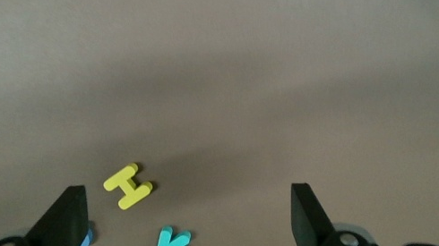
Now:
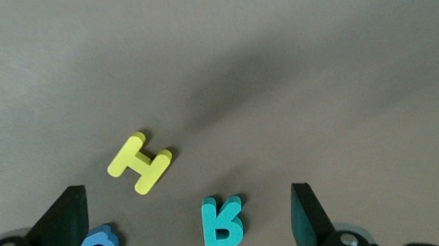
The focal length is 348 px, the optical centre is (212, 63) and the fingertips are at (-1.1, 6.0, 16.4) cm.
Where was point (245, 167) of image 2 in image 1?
[202, 212]
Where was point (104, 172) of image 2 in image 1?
[100, 184]
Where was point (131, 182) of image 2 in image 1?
[117, 197]
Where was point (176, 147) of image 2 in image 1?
[157, 182]
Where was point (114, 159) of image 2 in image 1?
[110, 178]
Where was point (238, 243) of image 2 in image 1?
out of view
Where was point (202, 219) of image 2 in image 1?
[159, 240]
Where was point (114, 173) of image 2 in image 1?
[107, 187]
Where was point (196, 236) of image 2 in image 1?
out of view
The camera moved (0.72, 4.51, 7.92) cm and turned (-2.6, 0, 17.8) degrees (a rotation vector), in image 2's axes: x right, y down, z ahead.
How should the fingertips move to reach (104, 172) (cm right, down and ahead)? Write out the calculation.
Same point in image 1: (100, 184)
Lens distortion: small
Without the rotation = (100, 184) rotated by (2.6, 0, -17.8) degrees = (141, 195)
Shift in x = 141 − 104 = 37 px
Pixels from centre = 141 − 212 = -71 px
Depth = (focal length × move right − pixels from centre × move ahead) / shift = (348 × 0.72 − (-71) × 7.92) / 37 = (250.56 − (-562.32)) / 37 = 812.88 / 37 = 22.0 cm
Right of the camera = (x − centre x) × depth / focal length = (104 − 212) × 22.0 / 348 = -6.8 cm
Down from the camera = (y − centre y) × depth / focal length = (172 − 63) × 22.0 / 348 = 6.9 cm
Offset = (right, down, depth) − fingertips = (-6.8, 6.9, 22.0) − (-1.1, 6.0, 16.4) = (-5.7, 0.9, 5.6) cm
Between the fingers? no
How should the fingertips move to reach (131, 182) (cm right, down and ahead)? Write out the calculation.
Same point in image 1: (117, 197)
Lens distortion: small
Without the rotation = (117, 197) rotated by (2.6, 0, -17.8) degrees = (161, 201)
Shift in x = 161 − 131 = 30 px
Pixels from centre = 161 − 212 = -51 px
Depth = (focal length × move right − pixels from centre × move ahead) / shift = (348 × 0.72 − (-51) × 7.92) / 30 = (250.56 − (-403.92)) / 30 = 654.48 / 30 = 21.8 cm
Right of the camera = (x − centre x) × depth / focal length = (131 − 212) × 21.8 / 348 = -5.1 cm
Down from the camera = (y − centre y) × depth / focal length = (182 − 63) × 21.8 / 348 = 7.5 cm
Offset = (right, down, depth) − fingertips = (-5.1, 7.5, 21.8) − (-1.1, 6.0, 16.4) = (-4.0, 1.5, 5.4) cm
Between the fingers? no
